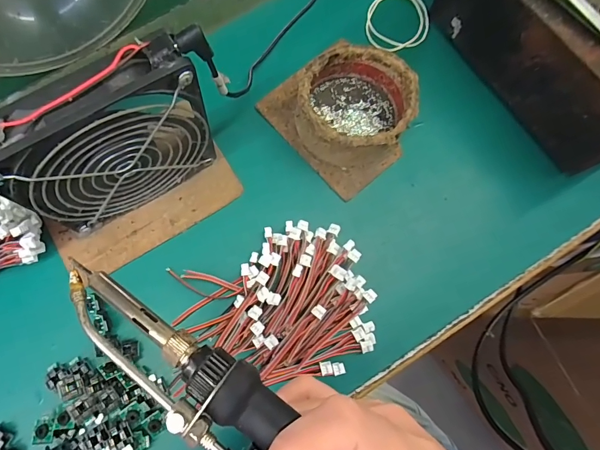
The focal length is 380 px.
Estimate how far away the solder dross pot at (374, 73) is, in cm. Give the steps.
Edge pixels: (297, 94), (419, 94)
Actual span ≈ 9.3 cm
Span in pixels = 419 - 297 = 122 px
Depth = focal length × actual span / span in pixels = 380 × 9.3 / 122 = 29.0 cm
